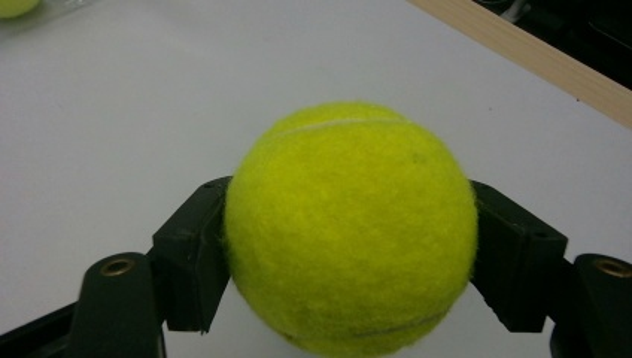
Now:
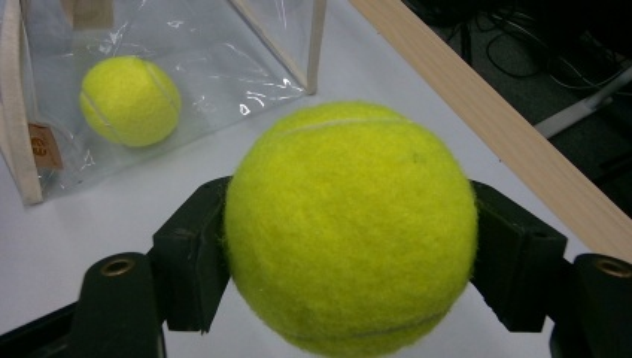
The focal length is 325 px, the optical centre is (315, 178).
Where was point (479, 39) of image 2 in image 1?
out of view
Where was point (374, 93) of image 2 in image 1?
out of view
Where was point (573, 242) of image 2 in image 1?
[461, 40]
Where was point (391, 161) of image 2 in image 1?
moved
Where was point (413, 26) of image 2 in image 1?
out of view
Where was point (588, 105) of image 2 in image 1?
[510, 15]
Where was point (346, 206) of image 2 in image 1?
moved
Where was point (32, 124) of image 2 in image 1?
out of view
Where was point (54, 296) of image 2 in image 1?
out of view
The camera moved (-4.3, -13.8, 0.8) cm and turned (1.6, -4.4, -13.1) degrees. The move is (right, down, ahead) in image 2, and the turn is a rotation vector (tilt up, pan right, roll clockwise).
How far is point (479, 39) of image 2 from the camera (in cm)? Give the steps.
Match in image 1: out of view, so can't triangulate
Estimated depth ≈ 145.5 cm
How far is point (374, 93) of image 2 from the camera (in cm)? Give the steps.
Match in image 1: out of view, so can't triangulate
Estimated depth ≈ 33.5 cm
